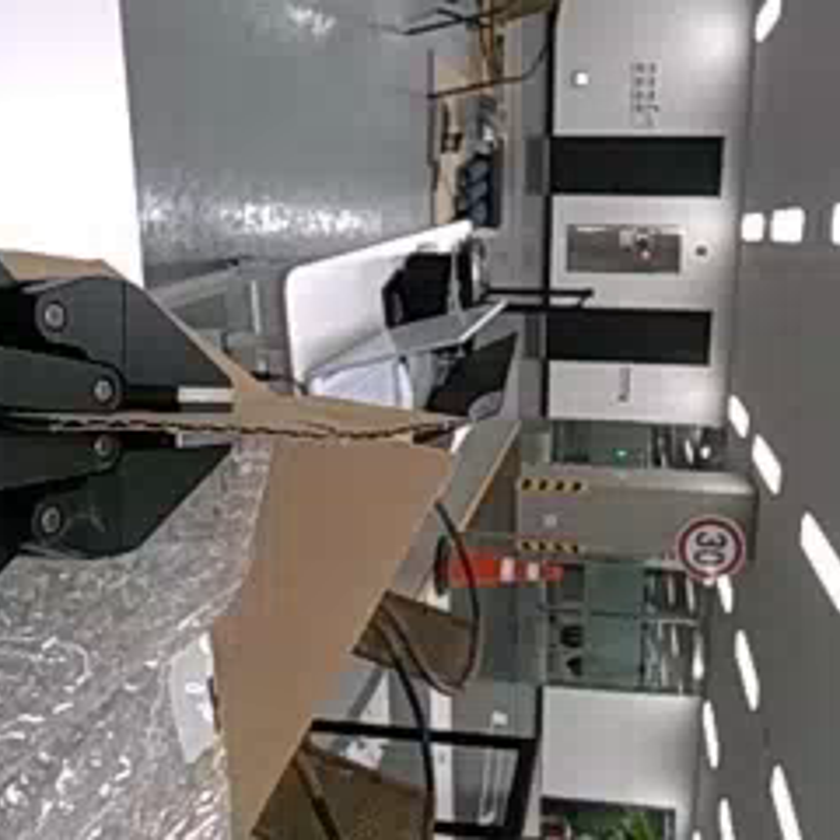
Across, is the red-rimmed round sign bigger than 0.9 m?
=> No.
